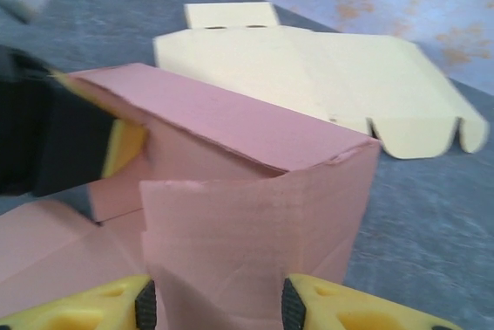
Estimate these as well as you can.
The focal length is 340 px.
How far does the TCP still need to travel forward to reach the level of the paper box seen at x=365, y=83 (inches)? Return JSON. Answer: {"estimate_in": 10.5}
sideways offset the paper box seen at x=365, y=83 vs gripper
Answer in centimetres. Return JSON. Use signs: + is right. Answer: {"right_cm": 14.4}
